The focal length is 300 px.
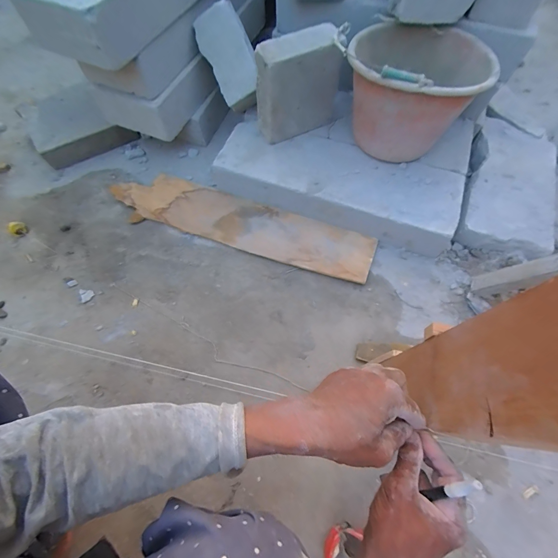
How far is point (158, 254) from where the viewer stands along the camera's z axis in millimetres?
760

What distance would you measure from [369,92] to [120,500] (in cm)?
75.7

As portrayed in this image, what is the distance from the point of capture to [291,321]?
68.7 centimetres

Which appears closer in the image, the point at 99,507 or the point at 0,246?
the point at 99,507

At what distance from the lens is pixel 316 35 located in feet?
2.116

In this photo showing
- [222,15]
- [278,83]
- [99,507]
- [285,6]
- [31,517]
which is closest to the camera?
[31,517]

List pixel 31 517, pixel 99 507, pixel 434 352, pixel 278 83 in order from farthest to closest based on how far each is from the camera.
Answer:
pixel 278 83, pixel 434 352, pixel 99 507, pixel 31 517

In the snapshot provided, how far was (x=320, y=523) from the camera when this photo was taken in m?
0.537

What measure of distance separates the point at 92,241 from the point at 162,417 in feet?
2.225

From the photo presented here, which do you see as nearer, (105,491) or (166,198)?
(105,491)

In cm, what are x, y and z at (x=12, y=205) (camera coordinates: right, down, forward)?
(-71.8, -19.8, 80.3)

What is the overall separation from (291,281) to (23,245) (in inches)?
27.51

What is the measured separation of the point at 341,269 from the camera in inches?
28.62

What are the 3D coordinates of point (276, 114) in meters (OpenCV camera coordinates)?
(-0.006, -0.388, 0.702)

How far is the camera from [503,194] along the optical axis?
0.757 metres

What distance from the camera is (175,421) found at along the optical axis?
0.257m

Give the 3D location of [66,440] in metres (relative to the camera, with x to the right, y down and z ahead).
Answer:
(-0.165, 0.126, 0.231)

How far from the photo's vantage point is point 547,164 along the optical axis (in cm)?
81.5

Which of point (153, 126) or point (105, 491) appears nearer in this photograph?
point (105, 491)

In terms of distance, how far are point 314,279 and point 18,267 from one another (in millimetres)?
741

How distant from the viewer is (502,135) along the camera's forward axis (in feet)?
2.771

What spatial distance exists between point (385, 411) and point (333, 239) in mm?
554

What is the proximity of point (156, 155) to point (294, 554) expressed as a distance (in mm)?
960
